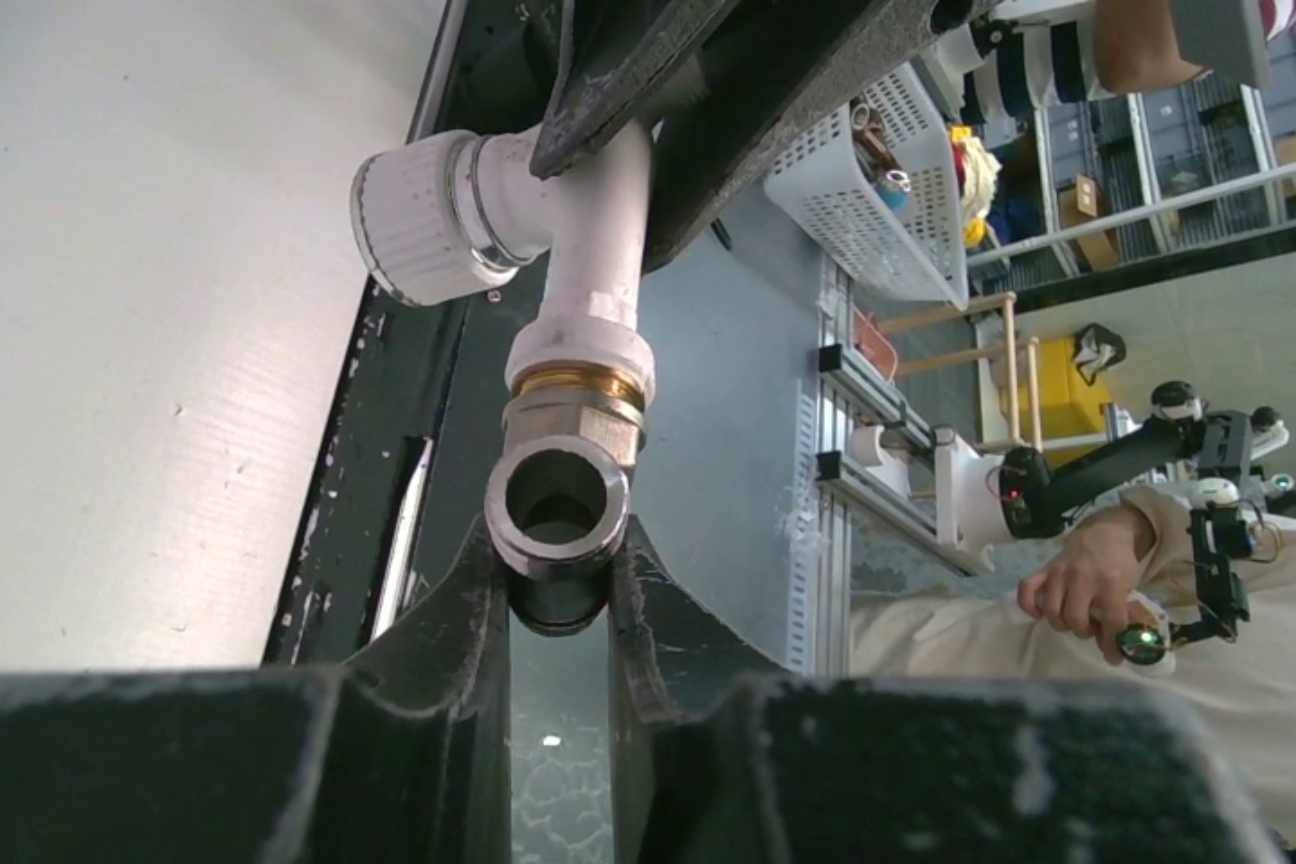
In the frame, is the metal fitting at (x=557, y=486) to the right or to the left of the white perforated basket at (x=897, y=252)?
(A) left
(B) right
(A)

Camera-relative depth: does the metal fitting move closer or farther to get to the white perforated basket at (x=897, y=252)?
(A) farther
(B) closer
(A)

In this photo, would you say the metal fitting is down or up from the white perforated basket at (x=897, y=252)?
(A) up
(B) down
(B)

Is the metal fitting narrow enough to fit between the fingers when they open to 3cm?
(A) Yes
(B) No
(A)

